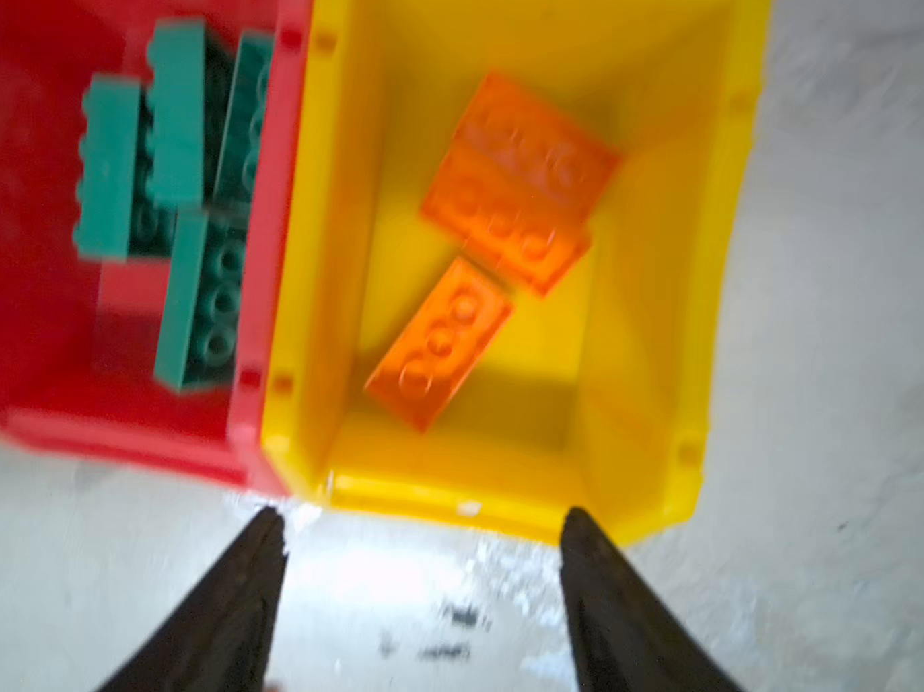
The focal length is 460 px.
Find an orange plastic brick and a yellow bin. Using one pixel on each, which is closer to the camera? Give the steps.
Orange plastic brick: pixel (426, 366), depth ≈ 18.6 cm
Yellow bin: pixel (628, 29), depth ≈ 13.9 cm
Compare the depths: 13.9 < 18.6
Answer: yellow bin
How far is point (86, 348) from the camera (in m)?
0.20
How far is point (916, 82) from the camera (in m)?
0.19
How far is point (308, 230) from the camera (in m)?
0.12
